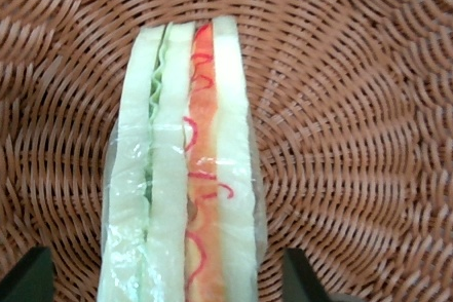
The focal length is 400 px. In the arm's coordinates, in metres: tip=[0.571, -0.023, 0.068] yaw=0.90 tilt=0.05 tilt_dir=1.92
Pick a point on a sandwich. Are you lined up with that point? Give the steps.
Sandwich: pixel (183, 225)
Spot straight below the gripper: (170, 255)
Error right in the picture ~ 0.006 m
Error up in the picture ~ 0.025 m
Picture right, in the arm's axes = (cos(yaw), sin(yaw)) = (cos(0.90), sin(0.90)) = (0.622, 0.783)
Picture up, in the arm's axes = (-sin(yaw), cos(yaw)) = (-0.783, 0.622)
Move = error right * picture right + error up * picture up = 0.006 * (0.622, 0.783) + 0.025 * (-0.783, 0.622) = (-0.016, 0.020) m
Goal = tip + move = (0.571, -0.023) + (-0.016, 0.020) = (0.555, -0.003) m
Length of the move = sqrt((-0.016)**2 + 0.020**2) = 0.026 m
Lined up (within 0.02 m)? 0.026 >= 0.02, so no
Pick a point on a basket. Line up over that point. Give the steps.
Basket: pixel (363, 30)
Spot straight below the gripper: (170, 255)
Error right in the picture ~ 0.101 m
Error up in the picture ~ 0.097 m
Picture right, in the arm's axes = (cos(yaw), sin(yaw)) = (cos(0.90), sin(0.90)) = (0.622, 0.783)
Picture up, in the arm's axes = (-sin(yaw), cos(yaw)) = (-0.783, 0.622)
Move = error right * picture right + error up * picture up = 0.101 * (0.622, 0.783) + 0.097 * (-0.783, 0.622) = (-0.013, 0.139) m
Goal = tip + move = (0.571, -0.023) + (-0.013, 0.139) = (0.558, 0.116) m
Length of the move = sqrt((-0.013)**2 + 0.139**2) = 0.140 m
Lined up before moving (within 0.02 m)? 0.140 >= 0.02, so no
